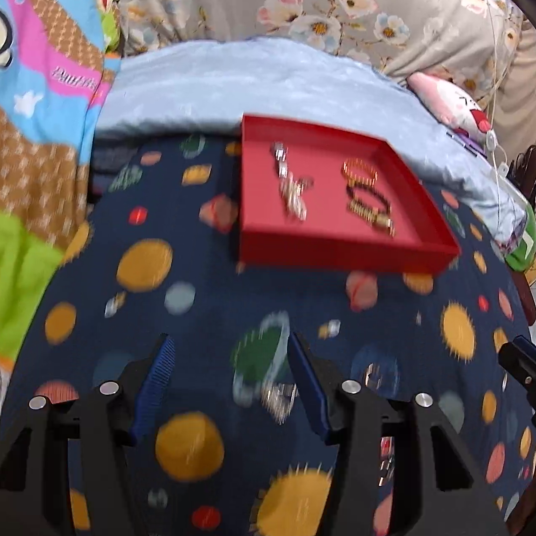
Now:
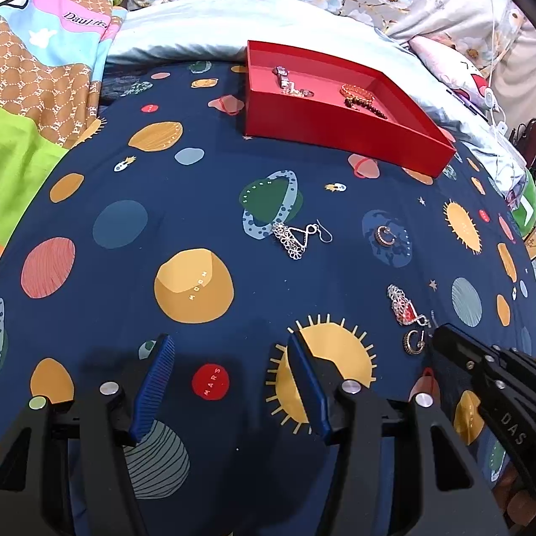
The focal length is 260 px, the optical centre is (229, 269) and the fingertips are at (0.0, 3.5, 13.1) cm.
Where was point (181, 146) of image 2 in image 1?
[171, 281]
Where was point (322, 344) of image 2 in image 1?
[299, 487]
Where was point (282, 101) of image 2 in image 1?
[277, 237]
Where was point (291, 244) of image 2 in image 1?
[278, 405]
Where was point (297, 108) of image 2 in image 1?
[293, 243]
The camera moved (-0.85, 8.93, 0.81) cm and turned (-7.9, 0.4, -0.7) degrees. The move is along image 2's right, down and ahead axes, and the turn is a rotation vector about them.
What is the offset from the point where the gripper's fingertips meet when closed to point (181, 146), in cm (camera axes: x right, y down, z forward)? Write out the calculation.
In image 1: (171, 281)
Lens distortion: too large to triangulate
Depth by eye ≈ 20.9 cm
Right of the camera ≈ -4.2 cm
Down from the camera ≈ -10.9 cm
From the fingertips = (right, down, depth) − fingertips = (-4.2, -10.9, 20.9) − (0.0, 3.5, 13.1) = (-4.2, -14.4, 7.8) cm
Is that point where the fingertips would close? no
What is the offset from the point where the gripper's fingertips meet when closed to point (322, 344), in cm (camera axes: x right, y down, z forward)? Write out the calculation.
In image 1: (299, 487)
Lens distortion: too large to triangulate
Depth by eye ≈ 13.8 cm
Right of the camera ≈ 5.3 cm
Down from the camera ≈ 4.3 cm
From the fingertips = (right, down, depth) − fingertips = (5.3, 4.3, 13.8) − (0.0, 3.5, 13.1) = (5.3, 0.8, 0.7) cm
Is that point where the fingertips would close? no
